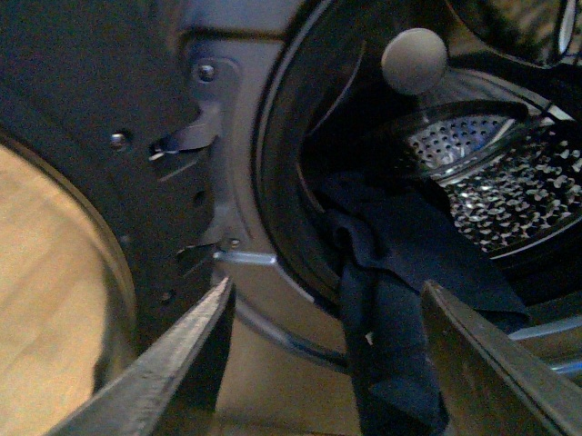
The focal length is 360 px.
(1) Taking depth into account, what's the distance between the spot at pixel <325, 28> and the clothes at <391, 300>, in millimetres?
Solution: 248 millimetres.
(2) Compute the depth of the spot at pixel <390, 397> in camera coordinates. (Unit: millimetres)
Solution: 332 millimetres.
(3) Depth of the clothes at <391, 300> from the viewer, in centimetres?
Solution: 35.5 centimetres.
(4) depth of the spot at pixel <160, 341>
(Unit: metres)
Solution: 0.072 metres.
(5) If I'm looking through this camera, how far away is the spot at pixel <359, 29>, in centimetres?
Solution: 22.7 centimetres.
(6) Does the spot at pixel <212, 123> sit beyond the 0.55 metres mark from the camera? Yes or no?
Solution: No.
